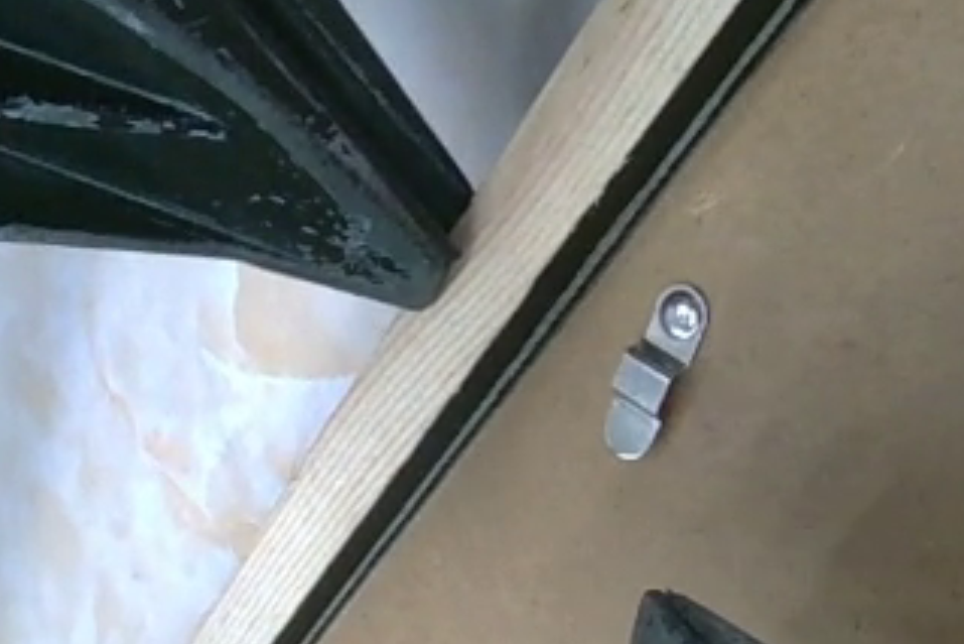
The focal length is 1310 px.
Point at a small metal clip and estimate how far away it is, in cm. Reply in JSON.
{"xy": [678, 325], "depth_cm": 16.2}
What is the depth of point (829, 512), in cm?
14.8
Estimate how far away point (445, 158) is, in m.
0.169
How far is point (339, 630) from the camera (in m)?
0.218
